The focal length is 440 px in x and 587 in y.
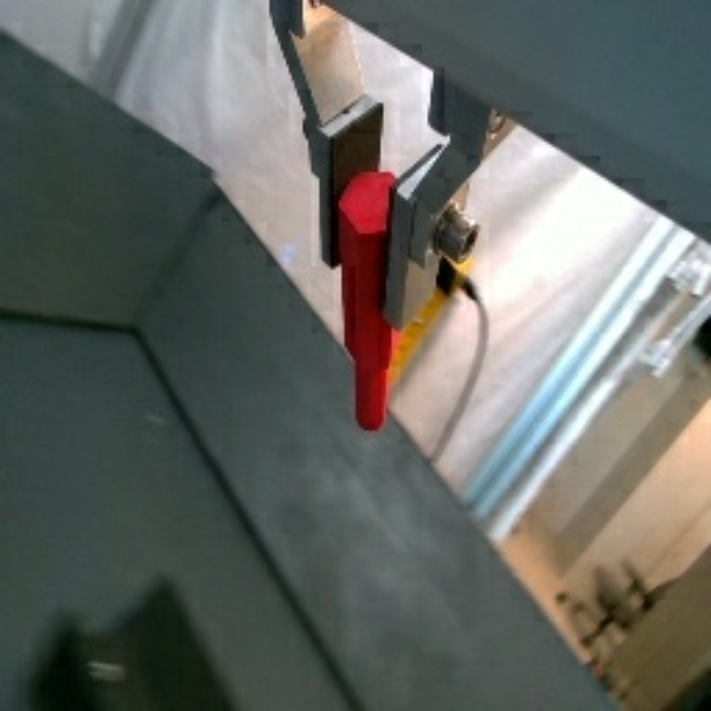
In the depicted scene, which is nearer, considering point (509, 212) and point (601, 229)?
point (601, 229)

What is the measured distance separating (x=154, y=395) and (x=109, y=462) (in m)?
0.113

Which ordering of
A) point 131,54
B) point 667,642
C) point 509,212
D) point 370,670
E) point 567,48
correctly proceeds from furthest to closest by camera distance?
point 667,642
point 131,54
point 509,212
point 370,670
point 567,48

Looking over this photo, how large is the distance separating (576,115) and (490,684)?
0.478m

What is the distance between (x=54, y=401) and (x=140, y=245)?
20.8cm

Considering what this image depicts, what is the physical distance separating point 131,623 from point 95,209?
1.185ft

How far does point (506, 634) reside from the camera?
1.508ft

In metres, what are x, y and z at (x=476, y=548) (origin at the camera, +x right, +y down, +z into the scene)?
(0.148, 0.163, 0.495)

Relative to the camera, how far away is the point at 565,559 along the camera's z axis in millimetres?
3817

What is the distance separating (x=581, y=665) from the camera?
45.7 centimetres

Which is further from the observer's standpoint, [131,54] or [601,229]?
[131,54]

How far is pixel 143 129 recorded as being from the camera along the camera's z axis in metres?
0.555

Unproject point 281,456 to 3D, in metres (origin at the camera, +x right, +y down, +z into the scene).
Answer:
(-0.076, 0.087, 0.511)

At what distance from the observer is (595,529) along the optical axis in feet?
12.621

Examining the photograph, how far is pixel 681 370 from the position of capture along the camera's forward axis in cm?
421.8

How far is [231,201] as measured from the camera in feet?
2.208

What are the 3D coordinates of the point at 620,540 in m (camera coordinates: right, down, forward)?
(2.344, 1.168, 3.688)

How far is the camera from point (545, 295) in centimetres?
56.5

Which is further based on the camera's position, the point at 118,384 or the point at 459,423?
the point at 459,423

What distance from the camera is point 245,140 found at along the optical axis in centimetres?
72.4

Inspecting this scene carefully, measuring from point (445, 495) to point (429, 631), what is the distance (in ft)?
0.385

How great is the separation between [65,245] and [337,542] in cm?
38.5

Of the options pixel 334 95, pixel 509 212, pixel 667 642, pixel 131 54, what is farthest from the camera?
pixel 667 642
